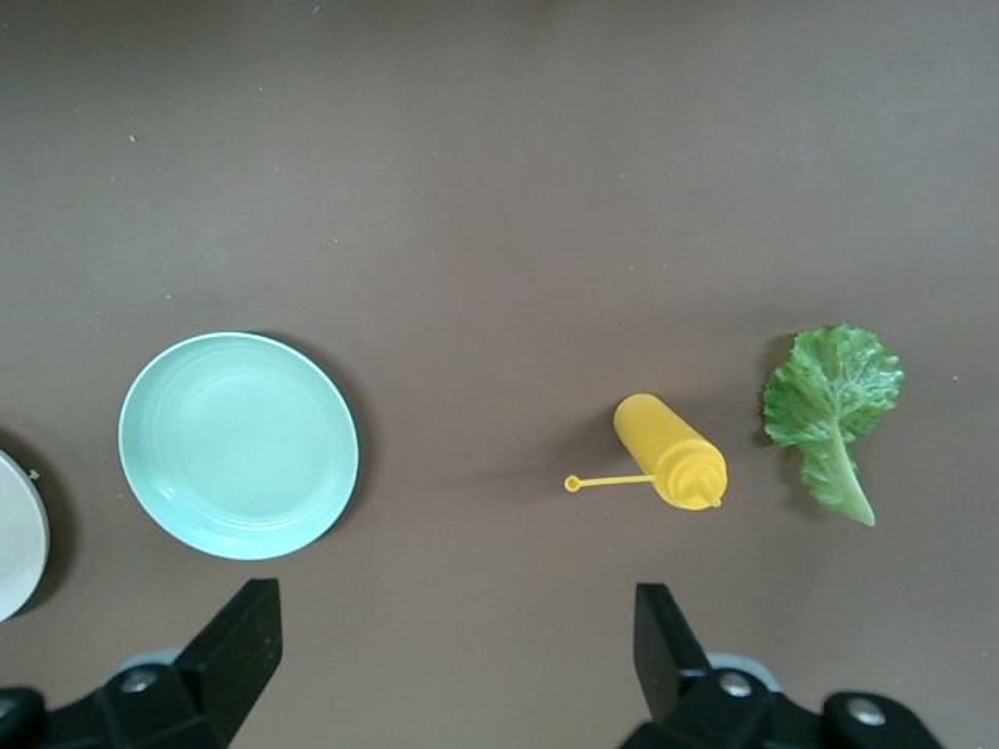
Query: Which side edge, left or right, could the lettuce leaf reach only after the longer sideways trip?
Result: left
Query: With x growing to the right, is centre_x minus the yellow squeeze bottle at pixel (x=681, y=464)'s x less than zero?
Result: yes
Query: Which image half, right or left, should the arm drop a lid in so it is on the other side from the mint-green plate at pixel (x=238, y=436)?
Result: right
